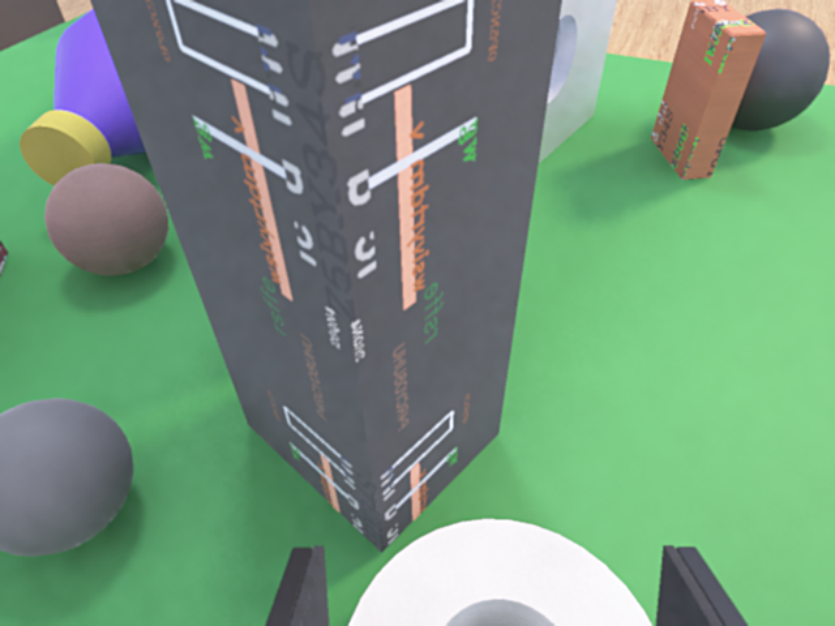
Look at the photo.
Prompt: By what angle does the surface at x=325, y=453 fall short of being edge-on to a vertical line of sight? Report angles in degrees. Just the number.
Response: 0

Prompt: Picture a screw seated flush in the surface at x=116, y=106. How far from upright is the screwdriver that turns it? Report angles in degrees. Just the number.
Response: 61

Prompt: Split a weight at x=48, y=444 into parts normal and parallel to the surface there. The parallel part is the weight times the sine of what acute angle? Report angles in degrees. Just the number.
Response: 25

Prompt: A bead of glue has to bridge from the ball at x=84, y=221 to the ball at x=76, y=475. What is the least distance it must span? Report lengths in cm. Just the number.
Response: 7.1

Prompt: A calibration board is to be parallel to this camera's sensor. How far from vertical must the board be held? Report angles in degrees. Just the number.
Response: 45

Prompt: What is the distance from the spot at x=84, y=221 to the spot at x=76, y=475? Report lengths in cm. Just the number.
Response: 10.5

